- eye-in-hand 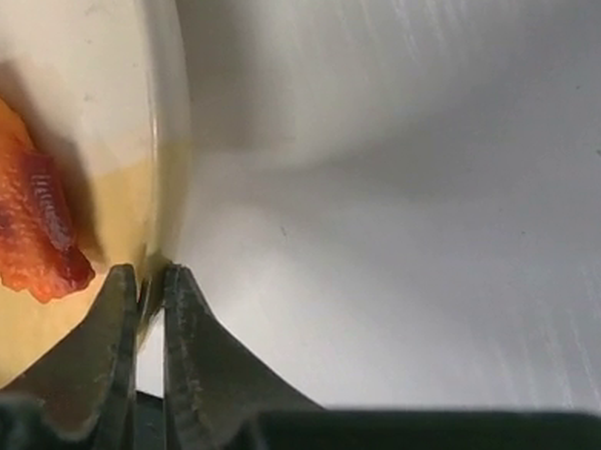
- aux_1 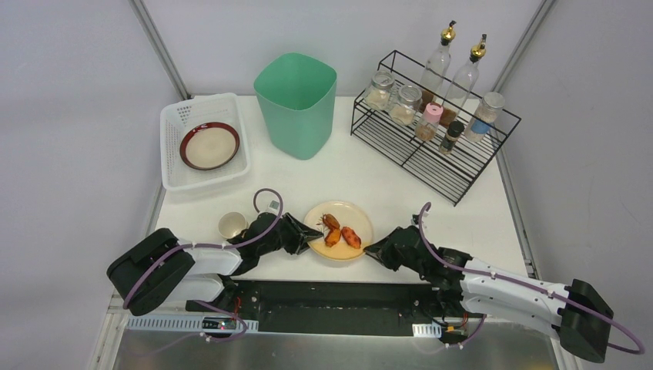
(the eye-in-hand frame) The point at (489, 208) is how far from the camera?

Approximately 5 in.

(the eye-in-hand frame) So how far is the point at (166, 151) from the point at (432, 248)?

Roughly 2 in in a straight line.

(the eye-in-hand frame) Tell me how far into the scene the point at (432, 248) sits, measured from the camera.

Roughly 6 in from the viewpoint.

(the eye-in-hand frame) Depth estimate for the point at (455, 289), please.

It's 6 in away.

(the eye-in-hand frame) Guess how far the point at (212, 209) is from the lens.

The depth is 7 in.

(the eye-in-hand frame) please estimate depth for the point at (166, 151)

Looks like 5 in.

